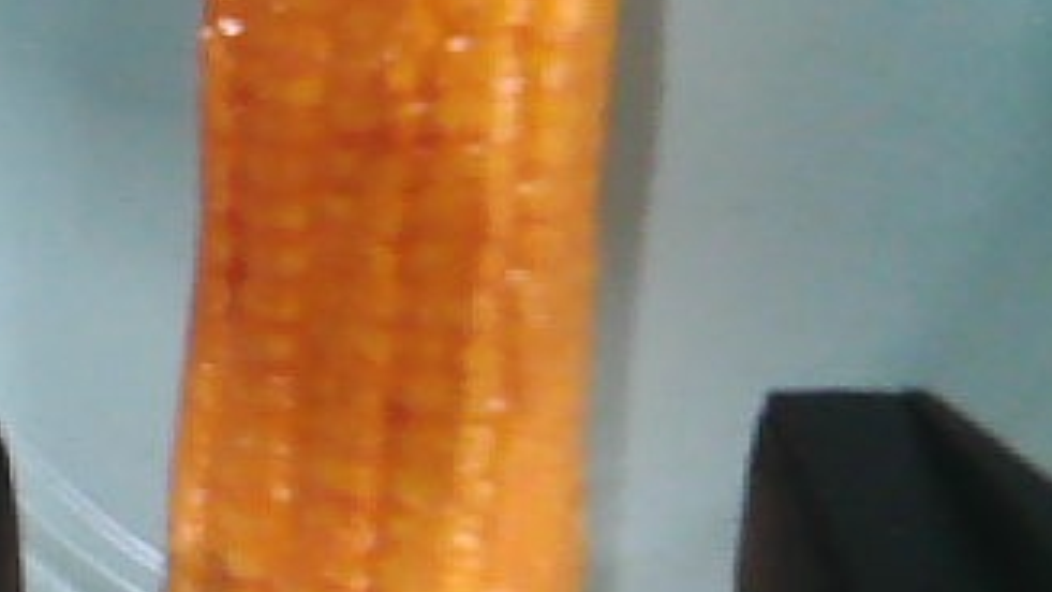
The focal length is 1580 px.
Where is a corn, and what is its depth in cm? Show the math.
Pixel: (374, 577)
Edges: (205, 159), (597, 183)
Span in the image = √((597 - 205)² + (183 - 159)²) = 393 px
True span ≈ 3.8 cm
Depth = focal length · true span / span in the image = 1580 · 3.8 / 393 = 15.3 cm
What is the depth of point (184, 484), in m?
0.158
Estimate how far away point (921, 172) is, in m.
0.164
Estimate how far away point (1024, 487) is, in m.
0.100
